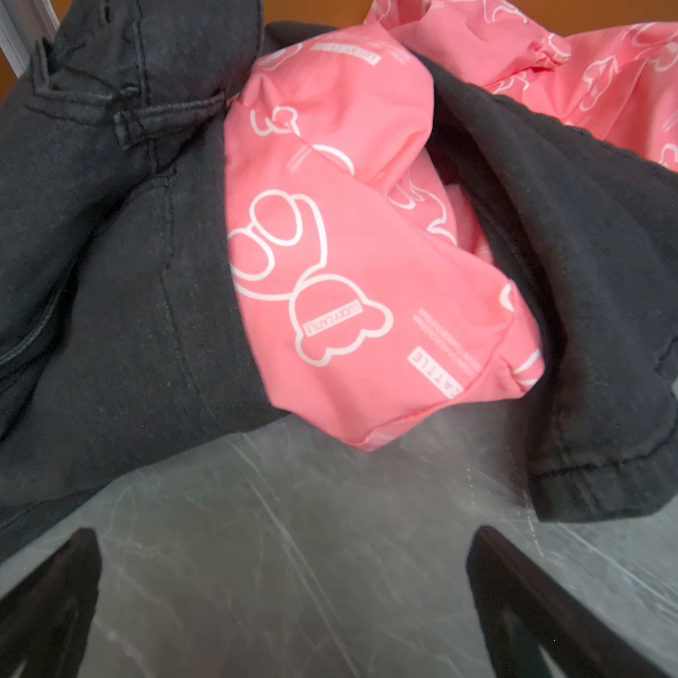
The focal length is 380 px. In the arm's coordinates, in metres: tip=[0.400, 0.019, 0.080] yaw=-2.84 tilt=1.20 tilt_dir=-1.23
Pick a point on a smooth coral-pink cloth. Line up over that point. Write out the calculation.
Smooth coral-pink cloth: pixel (344, 235)
Where the gripper would land: (306, 603)
Gap right in the picture ≈ 0.023 m
Gap up in the picture ≈ 0.085 m
Picture right, in the arm's axes = (cos(yaw), sin(yaw)) = (cos(-2.84), sin(-2.84)) = (-0.955, -0.297)
Picture up, in the arm's axes = (-sin(yaw), cos(yaw)) = (0.297, -0.955)
Move = gap right * picture right + gap up * picture up = 0.023 * (-0.955, -0.297) + 0.085 * (0.297, -0.955) = (0.003, -0.088) m
Goal = tip + move = (0.400, 0.019) + (0.003, -0.088) = (0.403, -0.069) m
Length of the move = sqrt(0.003^2 + (-0.088)^2) = 0.088 m
Lined up before moving (within 0.02 m)? 0.088 >= 0.02, so no
